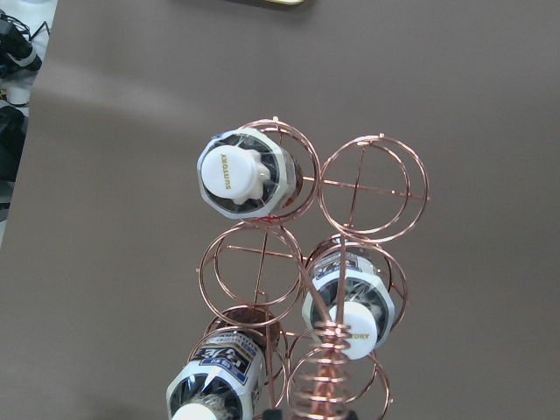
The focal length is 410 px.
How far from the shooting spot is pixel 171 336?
620 millimetres

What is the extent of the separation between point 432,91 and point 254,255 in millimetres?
343

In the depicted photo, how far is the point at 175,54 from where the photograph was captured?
1.908 ft

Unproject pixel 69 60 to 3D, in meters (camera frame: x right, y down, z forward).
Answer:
(-0.307, -0.221, 0.592)

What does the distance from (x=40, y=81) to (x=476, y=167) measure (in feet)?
2.105

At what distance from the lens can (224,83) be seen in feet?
1.907

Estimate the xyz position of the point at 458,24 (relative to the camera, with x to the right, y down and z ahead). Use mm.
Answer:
(242, -257, 554)

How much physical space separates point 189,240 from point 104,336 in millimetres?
204

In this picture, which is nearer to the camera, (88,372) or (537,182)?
(537,182)

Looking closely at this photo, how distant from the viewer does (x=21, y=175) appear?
614mm

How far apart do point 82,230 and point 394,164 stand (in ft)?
1.544

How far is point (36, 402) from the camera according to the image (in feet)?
2.113

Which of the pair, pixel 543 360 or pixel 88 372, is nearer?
pixel 543 360

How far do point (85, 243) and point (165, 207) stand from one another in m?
0.137

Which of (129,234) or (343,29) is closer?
(343,29)

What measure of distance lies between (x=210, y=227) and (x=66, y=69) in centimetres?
31.1

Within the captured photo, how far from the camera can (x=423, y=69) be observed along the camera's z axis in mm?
562

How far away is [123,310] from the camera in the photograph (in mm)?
621

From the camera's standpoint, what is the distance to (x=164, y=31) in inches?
22.81

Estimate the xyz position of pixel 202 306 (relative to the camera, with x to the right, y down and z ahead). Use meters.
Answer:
(-0.117, 0.142, 0.613)

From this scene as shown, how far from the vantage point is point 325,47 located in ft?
1.863
